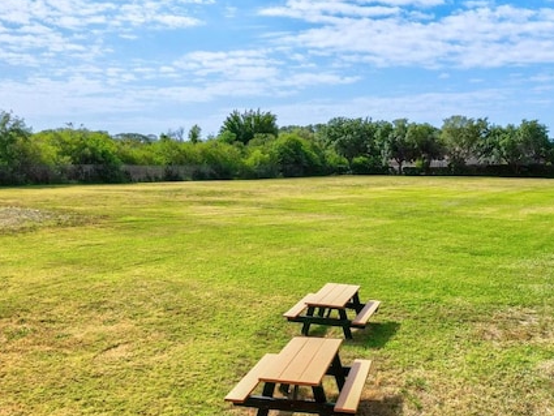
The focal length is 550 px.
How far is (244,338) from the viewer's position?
7.44 m

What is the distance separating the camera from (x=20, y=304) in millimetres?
9277

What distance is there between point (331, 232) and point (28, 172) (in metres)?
46.9

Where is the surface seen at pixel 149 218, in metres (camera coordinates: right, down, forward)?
(-5.49, 0.46, 23.58)

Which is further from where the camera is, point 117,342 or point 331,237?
point 331,237

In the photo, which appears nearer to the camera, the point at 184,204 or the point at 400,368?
the point at 400,368

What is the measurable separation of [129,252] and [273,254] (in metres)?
3.85

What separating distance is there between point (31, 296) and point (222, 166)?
66.7 m

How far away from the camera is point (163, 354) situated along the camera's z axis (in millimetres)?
6842

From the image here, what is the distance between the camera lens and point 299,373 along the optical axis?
484 cm

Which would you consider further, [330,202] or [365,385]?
[330,202]

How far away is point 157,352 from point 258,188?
45.1 metres

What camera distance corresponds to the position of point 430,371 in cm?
628

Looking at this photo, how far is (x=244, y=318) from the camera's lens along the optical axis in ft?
27.5

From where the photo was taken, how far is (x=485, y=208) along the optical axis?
2929 centimetres

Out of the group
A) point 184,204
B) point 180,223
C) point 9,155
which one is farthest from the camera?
point 9,155

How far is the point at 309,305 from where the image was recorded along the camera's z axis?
7.57m

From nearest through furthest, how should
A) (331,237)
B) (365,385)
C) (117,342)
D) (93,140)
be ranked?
(365,385), (117,342), (331,237), (93,140)

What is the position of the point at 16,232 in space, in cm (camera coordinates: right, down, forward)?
(-884, 84, 1854)

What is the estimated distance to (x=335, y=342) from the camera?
5721 mm

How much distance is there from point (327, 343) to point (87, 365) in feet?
9.60

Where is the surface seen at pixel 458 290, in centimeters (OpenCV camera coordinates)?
(337, 153, 1025)

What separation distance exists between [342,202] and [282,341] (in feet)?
86.6
